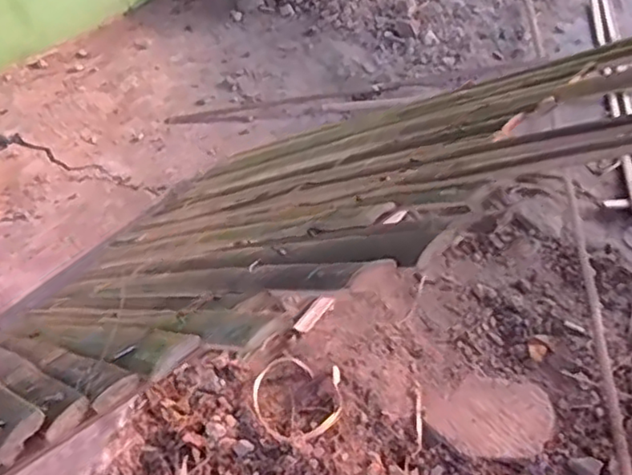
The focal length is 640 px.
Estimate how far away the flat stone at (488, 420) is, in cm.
97.9
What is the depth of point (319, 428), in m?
0.993
